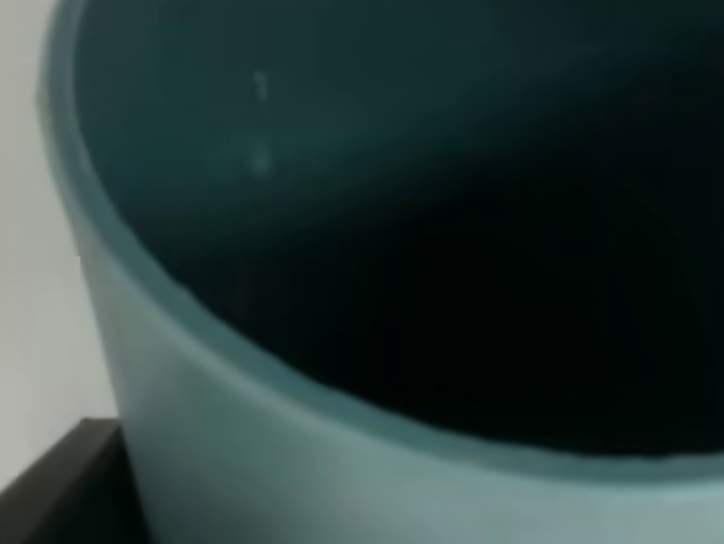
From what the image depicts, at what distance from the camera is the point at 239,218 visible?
13.0 centimetres

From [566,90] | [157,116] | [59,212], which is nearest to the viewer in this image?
[157,116]

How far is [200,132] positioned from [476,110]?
0.04m

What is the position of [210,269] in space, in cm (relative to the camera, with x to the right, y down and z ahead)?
(-1.7, 0.0, 13.1)

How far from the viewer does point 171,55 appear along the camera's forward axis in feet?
0.34

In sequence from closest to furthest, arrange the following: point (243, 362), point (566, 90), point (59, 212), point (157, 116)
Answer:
point (243, 362), point (157, 116), point (566, 90), point (59, 212)

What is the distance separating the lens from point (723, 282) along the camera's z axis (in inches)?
5.20

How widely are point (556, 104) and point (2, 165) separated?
22.5 cm

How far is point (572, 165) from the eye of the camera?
14.0cm

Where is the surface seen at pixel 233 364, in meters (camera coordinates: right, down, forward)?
(-0.007, 0.005, 0.066)

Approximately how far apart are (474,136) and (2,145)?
0.22 metres

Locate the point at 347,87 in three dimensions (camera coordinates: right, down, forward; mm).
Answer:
(-2, -20, 128)

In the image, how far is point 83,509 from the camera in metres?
0.11

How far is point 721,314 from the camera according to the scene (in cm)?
13.4

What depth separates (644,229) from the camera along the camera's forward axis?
14.0 centimetres

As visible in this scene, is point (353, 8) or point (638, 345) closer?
point (353, 8)

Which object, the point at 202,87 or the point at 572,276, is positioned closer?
the point at 202,87

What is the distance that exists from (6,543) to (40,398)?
214mm

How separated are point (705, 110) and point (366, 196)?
0.137ft

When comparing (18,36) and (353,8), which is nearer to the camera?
(353,8)

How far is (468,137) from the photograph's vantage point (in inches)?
5.52

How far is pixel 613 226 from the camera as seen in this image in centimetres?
14.3

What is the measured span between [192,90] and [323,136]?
24mm
